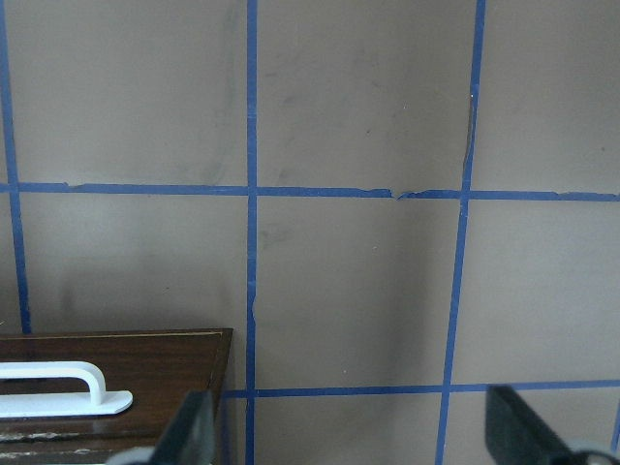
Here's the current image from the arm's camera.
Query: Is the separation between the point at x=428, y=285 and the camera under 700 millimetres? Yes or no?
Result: Yes.
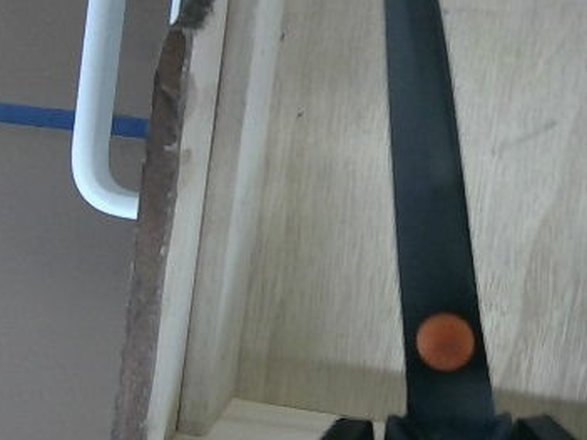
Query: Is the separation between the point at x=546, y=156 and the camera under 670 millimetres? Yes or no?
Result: Yes.
